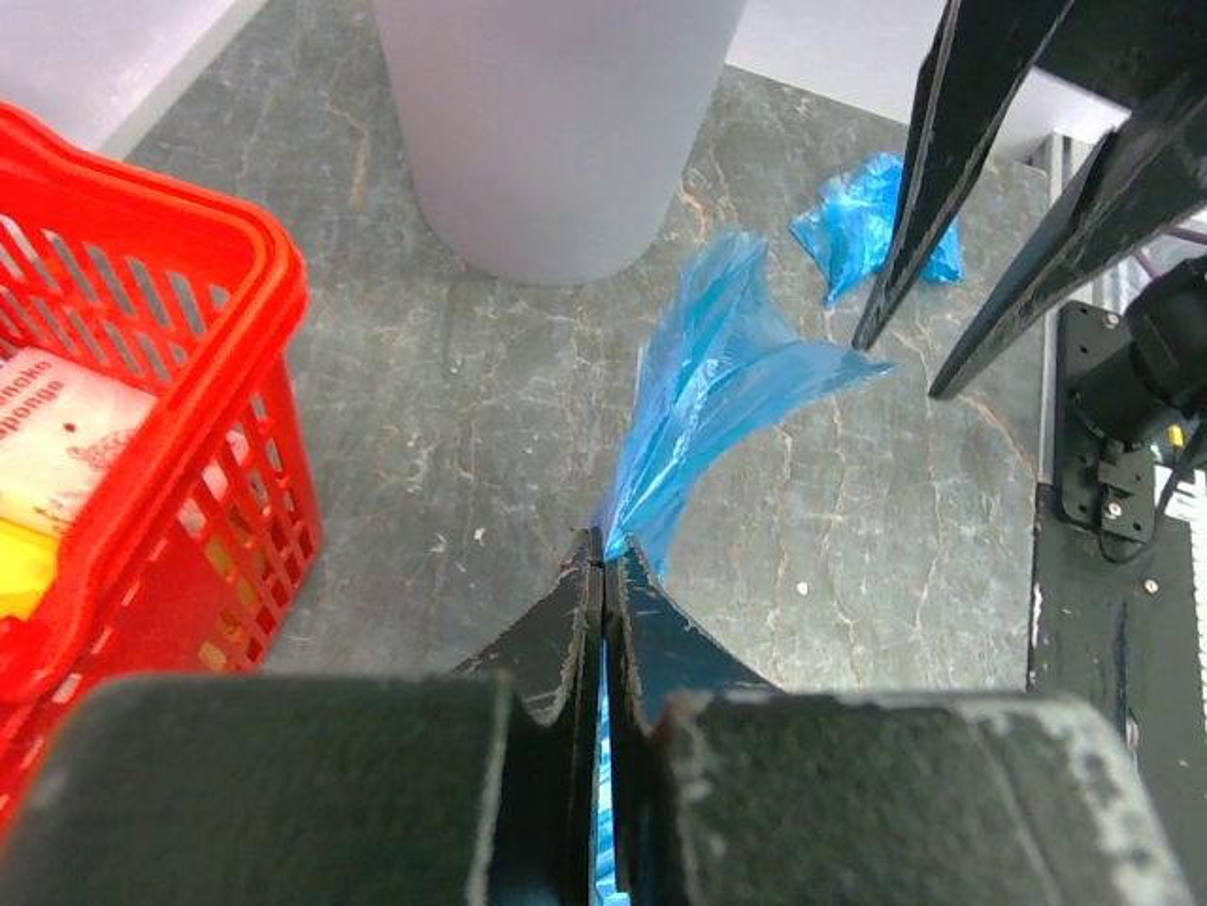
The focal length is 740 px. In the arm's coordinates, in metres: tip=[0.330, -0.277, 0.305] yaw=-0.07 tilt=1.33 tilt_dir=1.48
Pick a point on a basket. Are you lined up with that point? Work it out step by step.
Basket: at (165, 284)
Spot straight below the gripper: (604, 552)
Error right in the picture ~ -0.155 m
Error up in the picture ~ 0.127 m
Picture right, in the arm's axes = (cos(yaw), sin(yaw)) = (cos(-0.07), sin(-0.07)) = (0.998, -0.070)
Picture up, in the arm's axes = (-sin(yaw), cos(yaw)) = (0.070, 0.998)
Move = error right * picture right + error up * picture up = -0.155 * (0.998, -0.070) + 0.127 * (0.070, 0.998) = (-0.146, 0.138) m
Target = tip + move = (0.330, -0.277) + (-0.146, 0.138) = (0.184, -0.139) m
Distance to move = sqrt((-0.146)**2 + 0.138**2) = 0.201 m
Lined up (within 0.02 m)? 0.201 >= 0.02, so no
